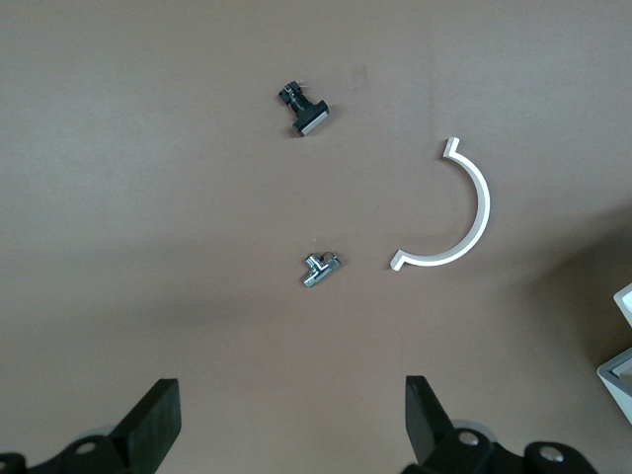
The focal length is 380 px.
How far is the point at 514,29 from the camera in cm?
48.8

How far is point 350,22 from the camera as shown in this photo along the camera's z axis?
1.592ft

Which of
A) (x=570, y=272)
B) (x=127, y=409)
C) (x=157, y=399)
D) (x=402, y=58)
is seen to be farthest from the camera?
(x=127, y=409)

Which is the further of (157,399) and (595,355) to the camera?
(595,355)

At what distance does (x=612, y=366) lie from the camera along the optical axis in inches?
22.22

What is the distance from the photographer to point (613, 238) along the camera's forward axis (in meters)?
0.543

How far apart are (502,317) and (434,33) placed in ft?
1.339

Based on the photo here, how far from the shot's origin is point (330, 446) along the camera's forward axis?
1.990 ft

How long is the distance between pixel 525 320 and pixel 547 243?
0.390 feet

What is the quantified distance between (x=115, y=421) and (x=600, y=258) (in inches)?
30.45

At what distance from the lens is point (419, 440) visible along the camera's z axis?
5.00 inches

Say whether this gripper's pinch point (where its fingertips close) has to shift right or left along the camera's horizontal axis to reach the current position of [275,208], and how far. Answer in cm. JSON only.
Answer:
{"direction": "left", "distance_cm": 5.1}

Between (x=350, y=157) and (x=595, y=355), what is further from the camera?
(x=595, y=355)

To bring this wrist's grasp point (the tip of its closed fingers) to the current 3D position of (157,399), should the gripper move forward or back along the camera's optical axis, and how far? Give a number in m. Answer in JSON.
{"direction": "back", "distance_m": 0.032}

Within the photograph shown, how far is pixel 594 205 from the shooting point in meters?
0.533

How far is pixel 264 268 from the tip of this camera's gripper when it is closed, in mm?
391

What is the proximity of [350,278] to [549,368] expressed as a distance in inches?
13.45

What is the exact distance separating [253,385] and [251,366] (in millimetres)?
32

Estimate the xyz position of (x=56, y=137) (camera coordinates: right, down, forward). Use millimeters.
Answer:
(-353, -140, 510)

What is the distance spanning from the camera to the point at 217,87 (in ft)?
1.639

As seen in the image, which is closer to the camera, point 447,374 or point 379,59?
point 379,59

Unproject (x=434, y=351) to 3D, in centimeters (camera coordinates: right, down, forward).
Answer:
(17.5, 16.5, 57.5)

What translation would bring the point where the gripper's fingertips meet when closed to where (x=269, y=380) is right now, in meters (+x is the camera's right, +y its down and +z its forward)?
(-0.066, 0.151, 0.419)

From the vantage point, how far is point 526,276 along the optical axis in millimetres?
553

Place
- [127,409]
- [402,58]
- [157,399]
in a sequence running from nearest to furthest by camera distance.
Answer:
1. [157,399]
2. [402,58]
3. [127,409]

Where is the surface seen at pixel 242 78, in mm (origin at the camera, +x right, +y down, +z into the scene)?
(-100, -213, 498)

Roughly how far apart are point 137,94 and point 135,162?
0.291ft
